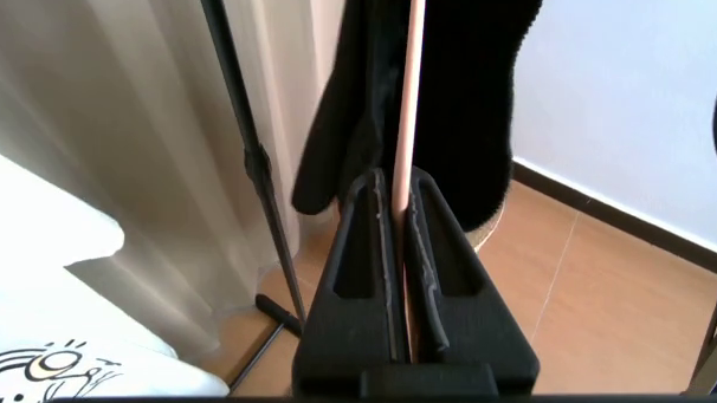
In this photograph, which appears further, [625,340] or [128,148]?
[625,340]

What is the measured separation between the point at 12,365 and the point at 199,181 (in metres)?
0.411

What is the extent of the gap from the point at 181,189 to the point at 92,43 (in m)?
0.305

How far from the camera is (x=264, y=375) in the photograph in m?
1.117

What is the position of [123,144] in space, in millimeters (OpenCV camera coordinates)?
(-361, -88, 596)

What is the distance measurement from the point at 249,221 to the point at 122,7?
63.0 cm

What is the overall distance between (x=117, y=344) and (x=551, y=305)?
127.1 cm

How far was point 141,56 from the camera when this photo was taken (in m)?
0.517

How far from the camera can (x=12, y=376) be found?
0.401 meters

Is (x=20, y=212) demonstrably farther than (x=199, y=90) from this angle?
No

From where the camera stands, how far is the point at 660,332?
124.0 centimetres

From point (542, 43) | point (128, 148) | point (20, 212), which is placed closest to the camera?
point (20, 212)

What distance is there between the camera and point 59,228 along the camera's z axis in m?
0.453

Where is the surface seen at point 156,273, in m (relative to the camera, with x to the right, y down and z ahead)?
(-0.418, 0.150, 0.806)

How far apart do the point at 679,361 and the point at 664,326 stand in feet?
0.350

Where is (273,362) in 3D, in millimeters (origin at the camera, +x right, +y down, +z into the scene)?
(-248, 472, 1140)

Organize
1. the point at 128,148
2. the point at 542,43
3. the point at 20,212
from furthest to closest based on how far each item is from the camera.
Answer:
the point at 542,43, the point at 128,148, the point at 20,212

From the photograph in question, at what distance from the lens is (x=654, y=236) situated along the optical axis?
139.6cm

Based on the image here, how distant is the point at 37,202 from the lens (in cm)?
41.8

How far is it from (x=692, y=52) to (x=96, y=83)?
50.45 inches

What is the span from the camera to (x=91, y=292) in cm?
52.8

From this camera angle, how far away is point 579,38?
1088 mm
